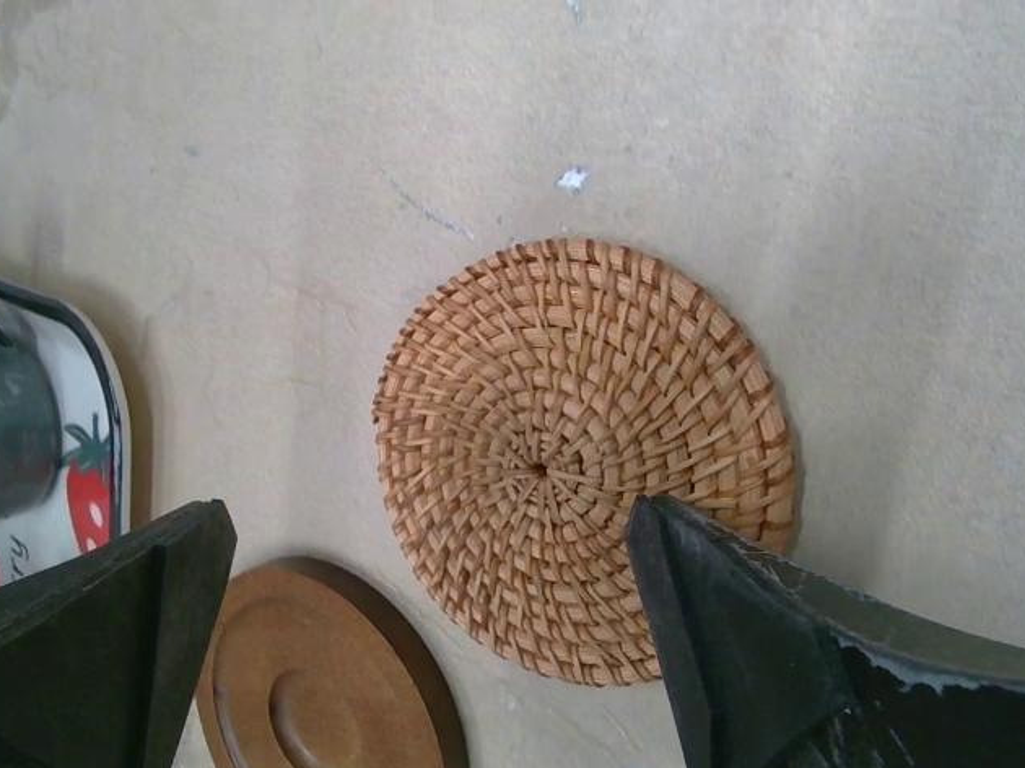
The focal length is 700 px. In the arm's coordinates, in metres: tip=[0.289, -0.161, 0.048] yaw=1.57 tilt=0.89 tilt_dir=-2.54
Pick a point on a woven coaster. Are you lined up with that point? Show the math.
Woven coaster: pixel (584, 458)
Spot straight below the gripper: (511, 484)
Offset right in the picture: about 0.020 m
Offset up in the picture: about 0.009 m
Picture right, in the arm's axes = (cos(yaw), sin(yaw)) = (cos(1.57), sin(1.57)) = (0.001, 1.000)
Picture up, in the arm's axes = (-sin(yaw), cos(yaw)) = (-1.000, 0.001)
Move = offset right * picture right + offset up * picture up = 0.020 * (0.001, 1.000) + 0.009 * (-1.000, 0.001) = (-0.009, 0.020) m
Goal = tip + move = (0.289, -0.161) + (-0.009, 0.020) = (0.280, -0.141) m
Distance to move = sqrt((-0.009)^2 + 0.020^2) = 0.022 m
Lined up (within 0.02 m)? 0.022 >= 0.02, so no
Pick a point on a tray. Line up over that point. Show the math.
Tray: pixel (88, 490)
Spot straight below the gripper: (511, 484)
Offset right in the picture: about -0.196 m
Offset up in the picture: about -0.032 m
Picture right, in the arm's axes = (cos(yaw), sin(yaw)) = (cos(1.57), sin(1.57)) = (0.001, 1.000)
Picture up, in the arm's axes = (-sin(yaw), cos(yaw)) = (-1.000, 0.001)
Move = offset right * picture right + offset up * picture up = -0.196 * (0.001, 1.000) + (-0.032) * (-1.000, 0.001) = (0.032, -0.196) m
Goal = tip + move = (0.289, -0.161) + (0.032, -0.196) = (0.321, -0.357) m
Distance to move = sqrt(0.032^2 + (-0.196)^2) = 0.199 m
Lined up before the move (within 0.02 m)? 0.199 >= 0.02, so no
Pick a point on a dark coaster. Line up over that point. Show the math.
Dark coaster: pixel (322, 692)
Spot straight below the gripper: (511, 484)
Offset right in the picture: about -0.067 m
Offset up in the picture: about -0.078 m
Picture right, in the arm's axes = (cos(yaw), sin(yaw)) = (cos(1.57), sin(1.57)) = (0.001, 1.000)
Picture up, in the arm's axes = (-sin(yaw), cos(yaw)) = (-1.000, 0.001)
Move = offset right * picture right + offset up * picture up = -0.067 * (0.001, 1.000) + (-0.078) * (-1.000, 0.001) = (0.078, -0.067) m
Goal = tip + move = (0.289, -0.161) + (0.078, -0.067) = (0.367, -0.228) m
Distance to move = sqrt(0.078^2 + (-0.067)^2) = 0.103 m
Lined up before the move (within 0.02 m)? 0.103 >= 0.02, so no
